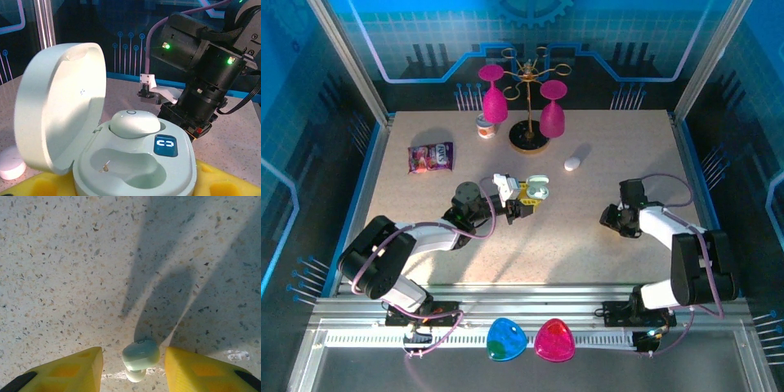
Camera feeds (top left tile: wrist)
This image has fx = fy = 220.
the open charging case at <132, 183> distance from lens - 72 mm.
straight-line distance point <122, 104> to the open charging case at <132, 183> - 480 mm.
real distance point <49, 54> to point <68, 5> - 724 mm.
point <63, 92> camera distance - 86 mm.
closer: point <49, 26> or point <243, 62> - Point <243, 62>.
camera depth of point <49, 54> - 65 mm.
